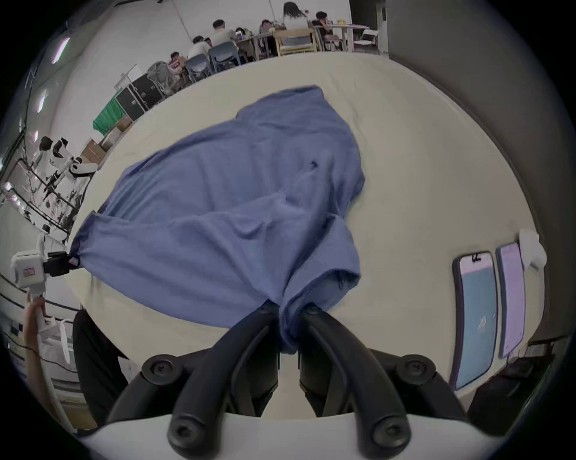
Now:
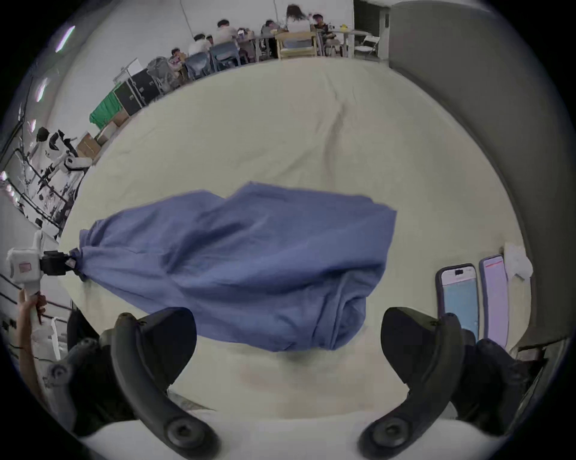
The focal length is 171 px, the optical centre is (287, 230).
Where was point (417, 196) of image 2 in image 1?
[428, 183]
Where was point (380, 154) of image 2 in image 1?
[388, 142]
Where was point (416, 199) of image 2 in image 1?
[427, 185]
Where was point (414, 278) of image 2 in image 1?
[431, 266]
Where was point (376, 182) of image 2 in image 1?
[386, 170]
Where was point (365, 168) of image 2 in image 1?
[373, 156]
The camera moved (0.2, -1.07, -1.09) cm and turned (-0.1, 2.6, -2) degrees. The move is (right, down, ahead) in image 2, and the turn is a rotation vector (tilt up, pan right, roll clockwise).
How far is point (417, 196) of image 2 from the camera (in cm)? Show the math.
Same point in image 1: (428, 183)
Lens distortion: too large to triangulate
Estimated depth ≈ 20.6 cm
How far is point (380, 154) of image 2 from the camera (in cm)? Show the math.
Same point in image 1: (388, 142)
Lens distortion: too large to triangulate
Estimated depth ≈ 24.7 cm
